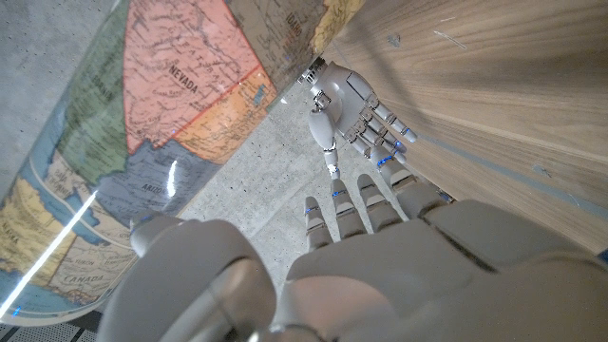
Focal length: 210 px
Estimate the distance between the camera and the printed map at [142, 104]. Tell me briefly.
130 mm, roughly.
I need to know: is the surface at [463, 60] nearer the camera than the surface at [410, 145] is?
yes
